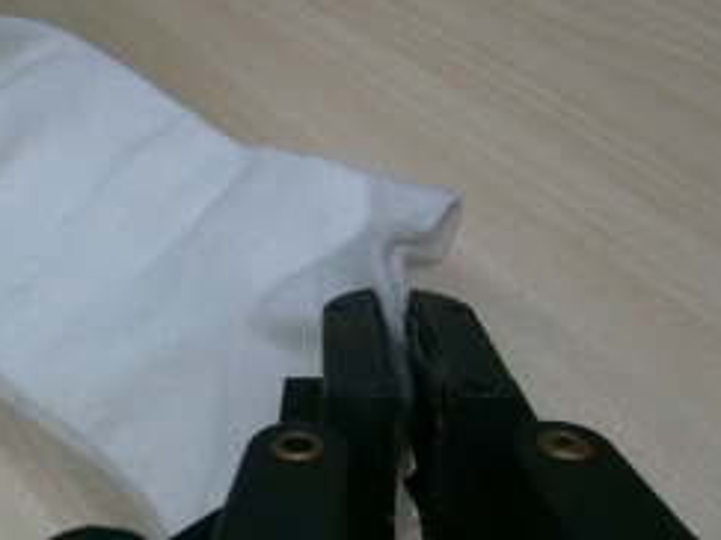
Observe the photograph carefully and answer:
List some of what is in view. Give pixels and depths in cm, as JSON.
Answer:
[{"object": "sock", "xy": [75, 229], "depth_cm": 14.4}]

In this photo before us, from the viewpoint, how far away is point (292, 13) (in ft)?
0.768

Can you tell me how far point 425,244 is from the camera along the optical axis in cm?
13.1

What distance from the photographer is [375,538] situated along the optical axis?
73 mm

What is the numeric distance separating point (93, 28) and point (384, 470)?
21.7 centimetres

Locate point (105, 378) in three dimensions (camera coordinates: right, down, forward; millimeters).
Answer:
(-47, 20, 115)

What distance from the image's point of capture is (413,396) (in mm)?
86

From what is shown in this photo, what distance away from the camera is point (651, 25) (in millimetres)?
227

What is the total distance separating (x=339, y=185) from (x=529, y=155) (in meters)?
0.081

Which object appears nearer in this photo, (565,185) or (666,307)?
(666,307)

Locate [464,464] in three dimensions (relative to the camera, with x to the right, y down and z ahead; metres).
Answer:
(0.012, 0.022, 0.074)

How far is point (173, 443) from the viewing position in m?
0.107

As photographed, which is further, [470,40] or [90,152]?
[470,40]

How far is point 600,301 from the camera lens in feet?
0.559

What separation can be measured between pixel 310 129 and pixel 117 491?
0.119m

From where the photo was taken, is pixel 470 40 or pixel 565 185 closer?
pixel 565 185

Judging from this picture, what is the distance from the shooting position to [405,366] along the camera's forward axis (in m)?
0.091
